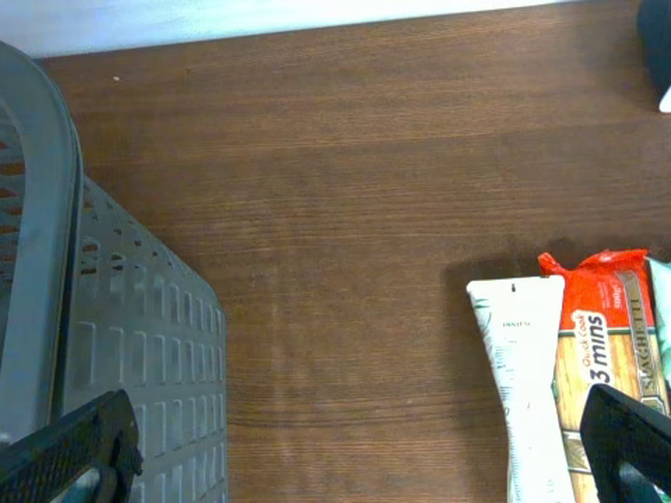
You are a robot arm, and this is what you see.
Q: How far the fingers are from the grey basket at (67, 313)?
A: My estimate: 11.3cm.
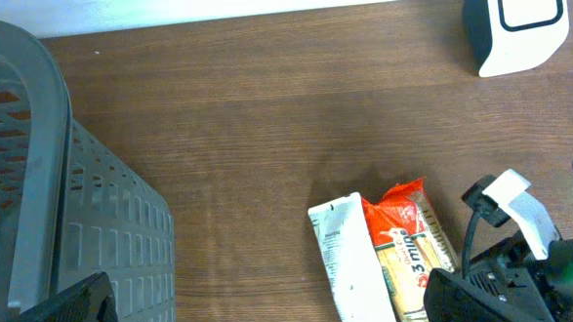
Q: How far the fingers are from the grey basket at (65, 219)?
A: My estimate: 11.1cm.
